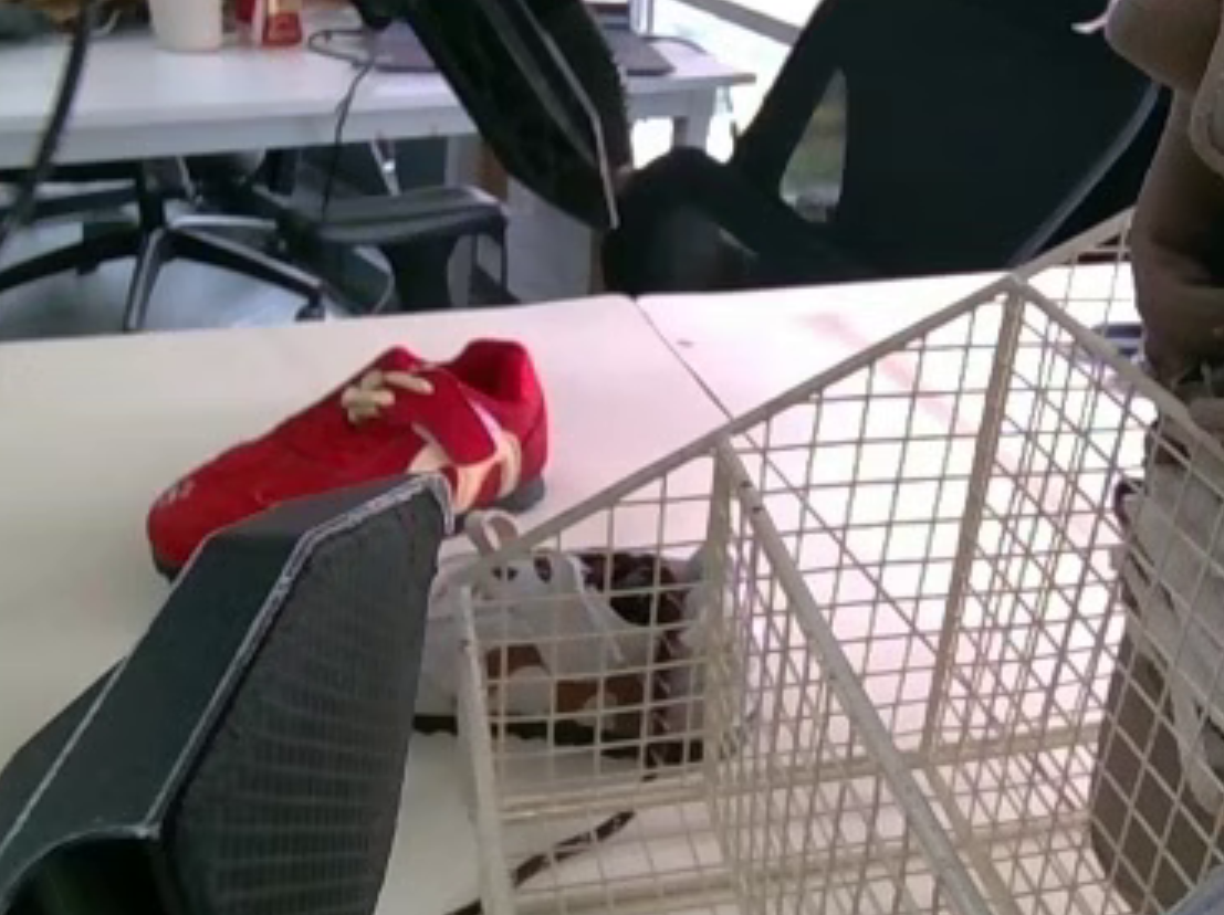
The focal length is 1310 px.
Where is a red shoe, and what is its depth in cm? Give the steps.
Location: (466, 419)
Endpoints: (179, 481), (544, 412)
Size in pixels = sqrt((544 - 179)**2 + (481 - 412)**2) = 371 px
True size ~ 14.4 cm
Distance = focal length * true size / size in pixels = 1310 * 14.4 / 371 = 50.8 cm
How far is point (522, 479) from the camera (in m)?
0.55
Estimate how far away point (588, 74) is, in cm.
34.6
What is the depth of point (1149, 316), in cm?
25.3
